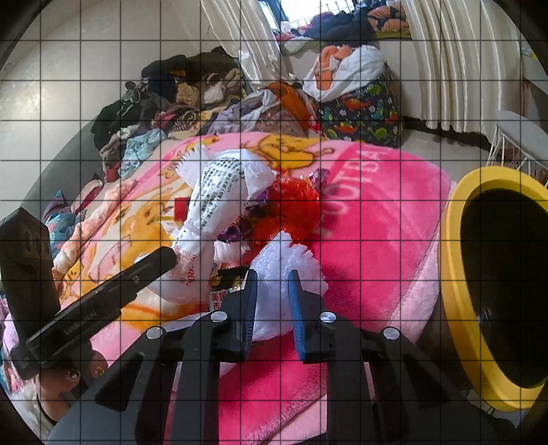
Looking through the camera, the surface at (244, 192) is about 16.5 cm away.
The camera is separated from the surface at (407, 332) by 13.4 cm.
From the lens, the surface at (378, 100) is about 80.1 cm away.
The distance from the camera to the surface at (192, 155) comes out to 22.4 cm.
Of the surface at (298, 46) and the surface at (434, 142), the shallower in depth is the surface at (434, 142).
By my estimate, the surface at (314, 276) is 13.8 cm from the camera.
